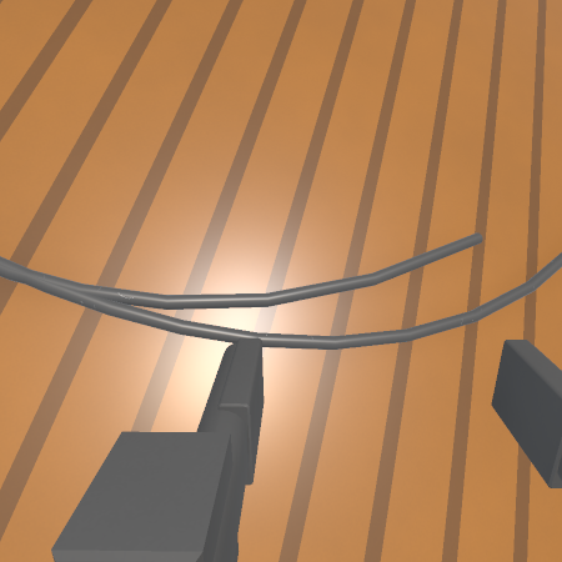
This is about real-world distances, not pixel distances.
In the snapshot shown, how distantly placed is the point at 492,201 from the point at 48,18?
20.4 cm

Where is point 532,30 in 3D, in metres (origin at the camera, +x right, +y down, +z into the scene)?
(0.148, -0.147, 0.241)

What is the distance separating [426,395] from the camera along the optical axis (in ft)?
0.498

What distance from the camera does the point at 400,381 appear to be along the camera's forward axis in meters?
0.151

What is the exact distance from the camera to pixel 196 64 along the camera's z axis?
0.179m

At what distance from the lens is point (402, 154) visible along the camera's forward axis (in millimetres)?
188

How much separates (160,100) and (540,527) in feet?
0.711

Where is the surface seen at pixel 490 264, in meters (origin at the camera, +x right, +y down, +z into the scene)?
(0.092, -0.007, 0.178)

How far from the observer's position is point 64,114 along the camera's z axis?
0.517ft

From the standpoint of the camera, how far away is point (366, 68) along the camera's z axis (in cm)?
20.1

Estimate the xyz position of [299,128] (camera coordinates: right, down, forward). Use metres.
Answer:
(0.008, -0.066, 0.180)

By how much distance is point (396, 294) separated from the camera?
16.3 centimetres

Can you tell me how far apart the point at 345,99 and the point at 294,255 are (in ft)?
0.276

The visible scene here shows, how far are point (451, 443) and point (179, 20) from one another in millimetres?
207

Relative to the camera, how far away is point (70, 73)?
0.538 ft

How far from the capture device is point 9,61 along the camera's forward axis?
16.0 centimetres
